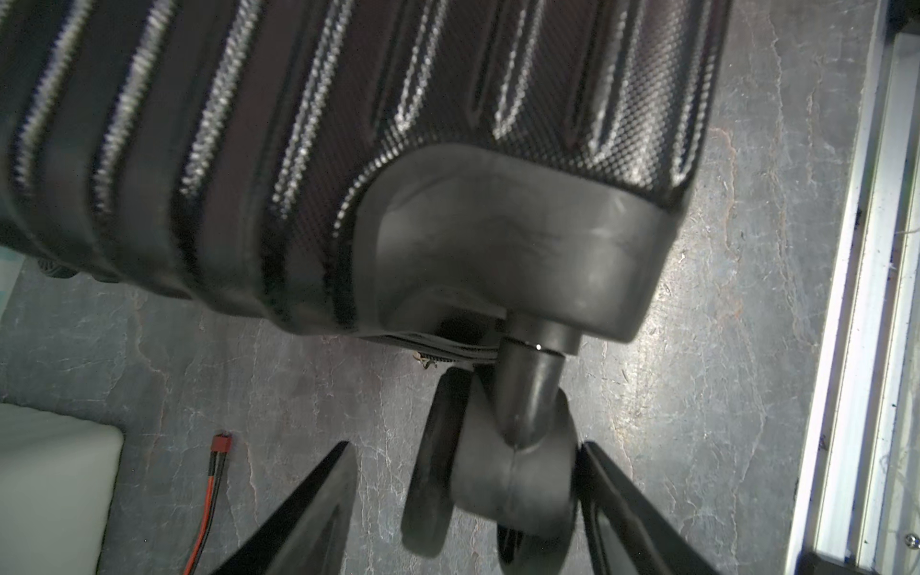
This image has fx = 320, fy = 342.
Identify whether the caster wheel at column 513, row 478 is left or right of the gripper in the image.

right

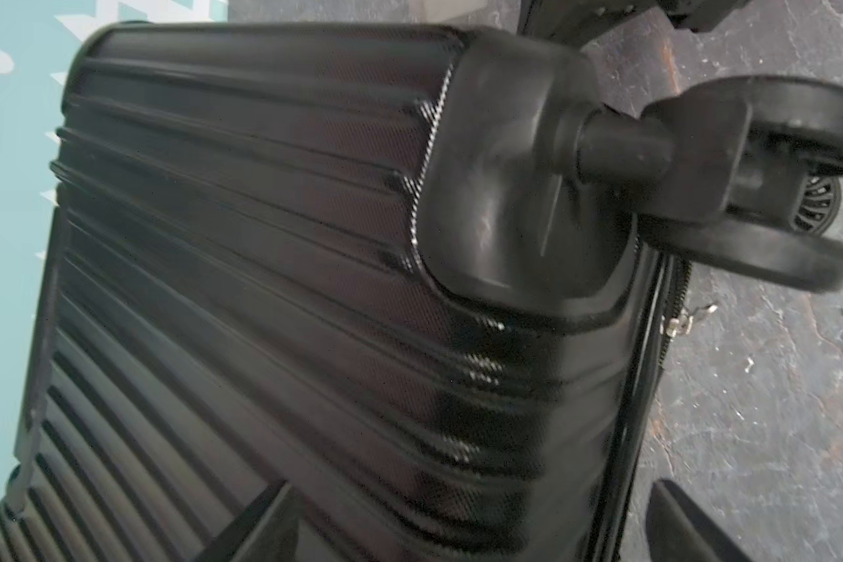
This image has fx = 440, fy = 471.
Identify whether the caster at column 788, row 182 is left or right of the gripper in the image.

right

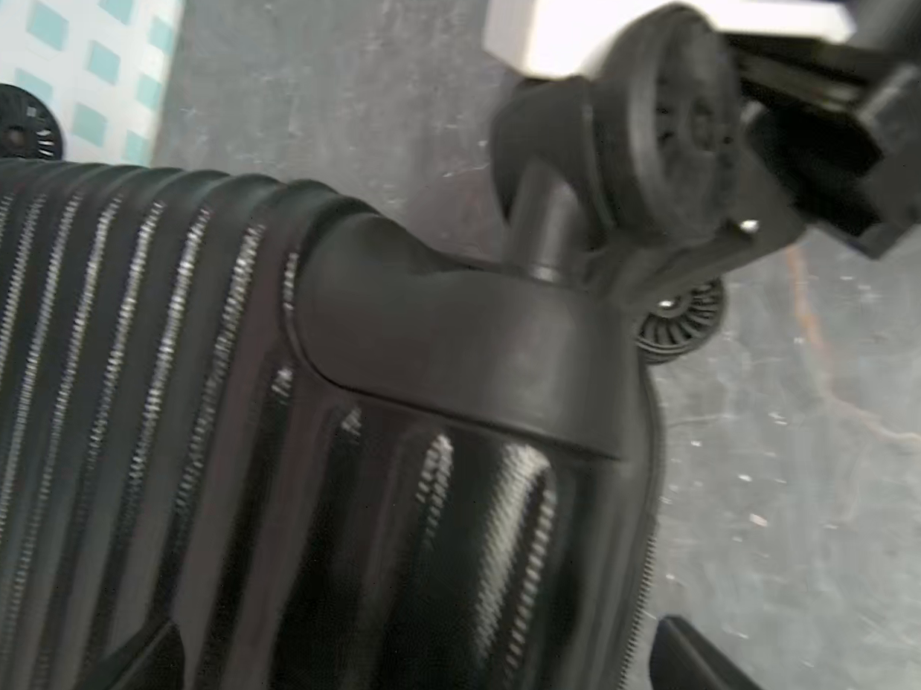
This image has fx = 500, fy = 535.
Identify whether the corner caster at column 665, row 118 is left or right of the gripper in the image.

right

